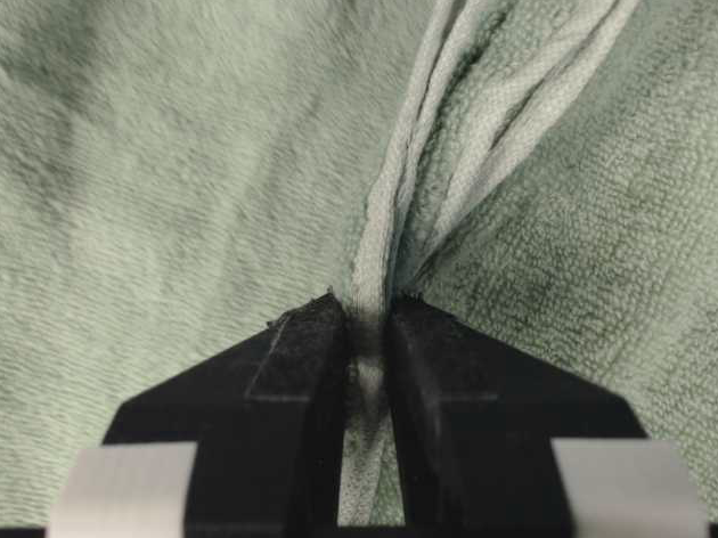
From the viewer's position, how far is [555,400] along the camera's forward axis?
0.088 metres

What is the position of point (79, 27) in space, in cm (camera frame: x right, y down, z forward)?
(-7.2, -6.2, 19.0)

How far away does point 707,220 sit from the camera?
183 millimetres

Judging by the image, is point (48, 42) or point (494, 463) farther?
point (48, 42)

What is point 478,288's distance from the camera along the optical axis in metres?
0.188

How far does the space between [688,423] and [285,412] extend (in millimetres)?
138

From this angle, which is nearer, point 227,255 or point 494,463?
point 494,463

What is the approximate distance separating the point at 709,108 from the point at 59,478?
0.638 feet

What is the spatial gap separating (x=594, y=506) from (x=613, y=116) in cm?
13.0

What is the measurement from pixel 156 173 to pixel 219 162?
0.017 metres

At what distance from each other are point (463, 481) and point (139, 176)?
5.70 inches

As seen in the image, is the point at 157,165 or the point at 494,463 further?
the point at 157,165

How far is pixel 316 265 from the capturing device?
0.655 feet

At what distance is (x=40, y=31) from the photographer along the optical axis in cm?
18.7

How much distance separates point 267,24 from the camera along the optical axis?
0.624 ft

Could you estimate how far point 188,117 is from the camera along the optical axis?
19.6cm

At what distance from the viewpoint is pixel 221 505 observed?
3.02 inches

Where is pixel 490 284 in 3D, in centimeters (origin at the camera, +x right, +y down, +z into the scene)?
(3.3, 0.4, 18.8)

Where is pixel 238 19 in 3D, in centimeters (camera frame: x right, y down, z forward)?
(-3.1, -6.4, 19.1)

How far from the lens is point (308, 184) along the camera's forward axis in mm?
197

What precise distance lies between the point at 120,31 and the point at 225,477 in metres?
0.150
